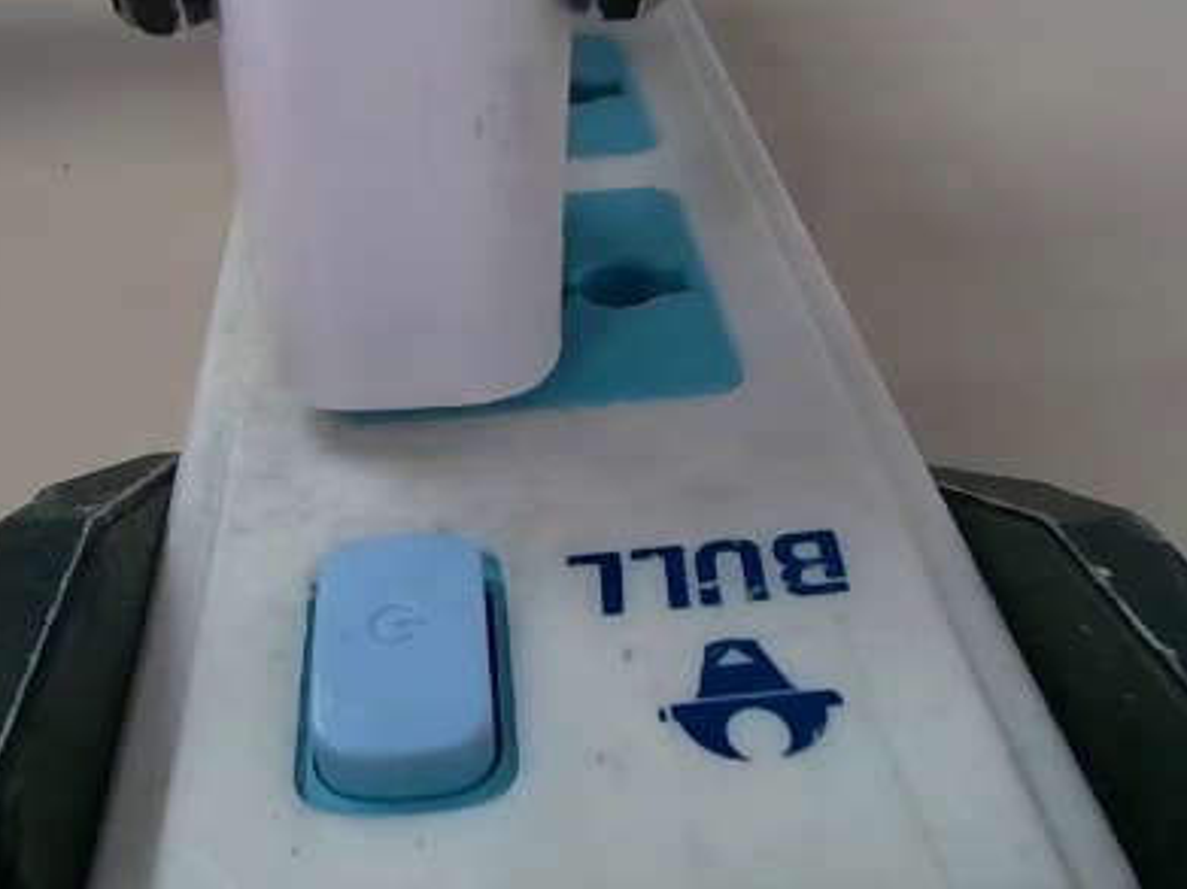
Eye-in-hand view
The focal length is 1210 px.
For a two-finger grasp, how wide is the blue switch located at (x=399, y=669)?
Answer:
0.012 meters
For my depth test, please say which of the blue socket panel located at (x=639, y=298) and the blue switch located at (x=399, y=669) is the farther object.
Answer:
The blue socket panel
